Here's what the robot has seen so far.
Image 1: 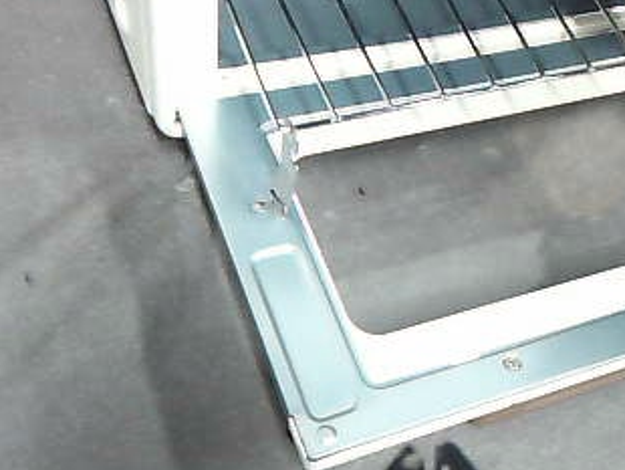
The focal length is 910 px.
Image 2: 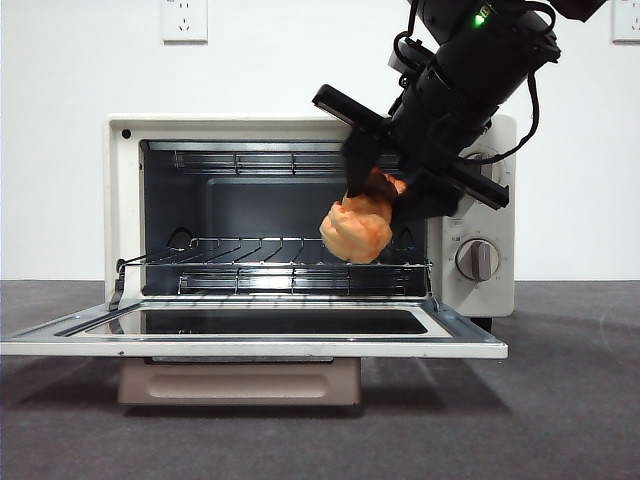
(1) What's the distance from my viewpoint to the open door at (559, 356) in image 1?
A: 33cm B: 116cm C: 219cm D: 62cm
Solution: A
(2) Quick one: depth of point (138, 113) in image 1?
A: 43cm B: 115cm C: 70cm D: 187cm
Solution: A
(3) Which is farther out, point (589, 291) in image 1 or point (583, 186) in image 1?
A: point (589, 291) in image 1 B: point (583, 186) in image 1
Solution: B
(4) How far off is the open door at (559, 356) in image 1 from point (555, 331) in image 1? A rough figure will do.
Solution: 1cm.
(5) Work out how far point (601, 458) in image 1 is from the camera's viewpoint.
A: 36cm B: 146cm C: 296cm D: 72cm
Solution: A
